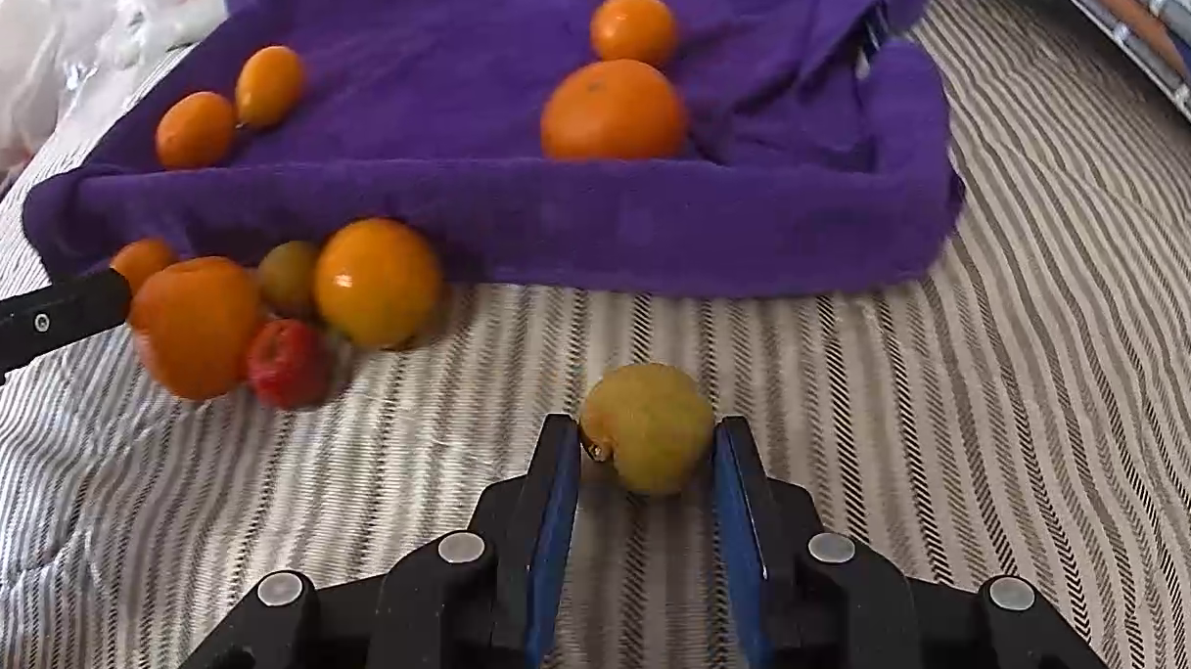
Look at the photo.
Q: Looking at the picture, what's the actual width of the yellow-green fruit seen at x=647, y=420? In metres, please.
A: It measures about 0.025 metres.
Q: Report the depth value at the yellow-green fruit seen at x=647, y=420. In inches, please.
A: I'd estimate 4.2 inches.
